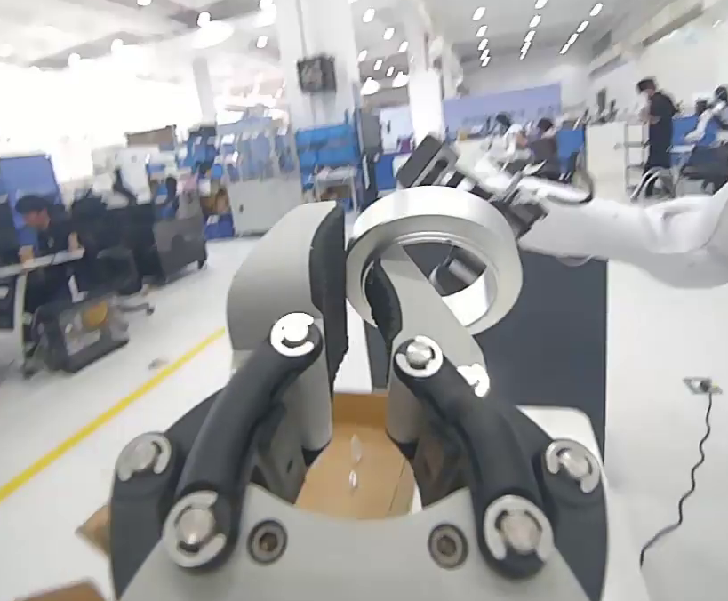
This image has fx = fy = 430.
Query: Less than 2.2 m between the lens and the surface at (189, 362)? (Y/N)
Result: N
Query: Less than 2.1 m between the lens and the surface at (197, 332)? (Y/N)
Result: N
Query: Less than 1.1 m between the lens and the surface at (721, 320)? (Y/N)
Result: N
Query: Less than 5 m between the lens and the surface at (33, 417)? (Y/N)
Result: Y
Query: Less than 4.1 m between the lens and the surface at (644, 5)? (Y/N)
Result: N
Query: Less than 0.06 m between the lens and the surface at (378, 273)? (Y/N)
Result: N
